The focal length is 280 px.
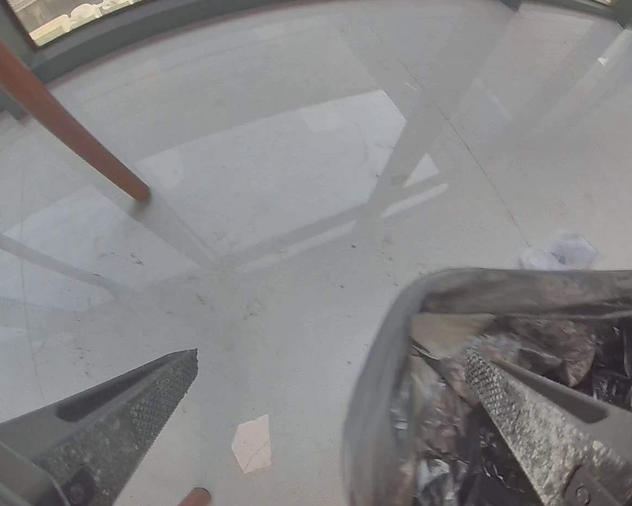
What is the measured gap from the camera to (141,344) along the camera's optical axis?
0.35 meters

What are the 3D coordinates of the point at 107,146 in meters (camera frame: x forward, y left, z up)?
(0.428, 0.386, 0.184)

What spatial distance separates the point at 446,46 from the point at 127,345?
879 millimetres

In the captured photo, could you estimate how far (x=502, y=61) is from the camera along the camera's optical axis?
0.56 metres

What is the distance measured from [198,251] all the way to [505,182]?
0.55m

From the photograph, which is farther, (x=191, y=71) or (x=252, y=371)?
(x=191, y=71)

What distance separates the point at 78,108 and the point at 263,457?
0.72 m

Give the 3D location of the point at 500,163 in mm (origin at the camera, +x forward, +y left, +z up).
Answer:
(479, -364, 169)

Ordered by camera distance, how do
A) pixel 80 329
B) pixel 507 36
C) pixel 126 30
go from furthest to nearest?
pixel 507 36 > pixel 126 30 > pixel 80 329

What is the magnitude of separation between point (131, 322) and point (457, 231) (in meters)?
0.51

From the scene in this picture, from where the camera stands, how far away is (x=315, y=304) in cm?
38.3

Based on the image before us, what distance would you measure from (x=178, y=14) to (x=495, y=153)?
756 mm

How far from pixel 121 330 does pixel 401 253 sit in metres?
0.42

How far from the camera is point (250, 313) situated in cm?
37.2

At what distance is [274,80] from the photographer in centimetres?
49.0

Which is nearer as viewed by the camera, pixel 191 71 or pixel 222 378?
pixel 222 378

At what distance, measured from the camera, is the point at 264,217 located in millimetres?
413

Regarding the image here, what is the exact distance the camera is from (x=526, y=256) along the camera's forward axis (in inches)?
15.84

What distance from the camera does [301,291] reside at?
0.39 meters

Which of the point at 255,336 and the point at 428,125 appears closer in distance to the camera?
the point at 255,336

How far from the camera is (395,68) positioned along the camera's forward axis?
0.51m

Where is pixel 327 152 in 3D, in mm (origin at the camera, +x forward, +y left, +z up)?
(452, -19, 165)

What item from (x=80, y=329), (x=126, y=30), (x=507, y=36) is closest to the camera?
(x=80, y=329)
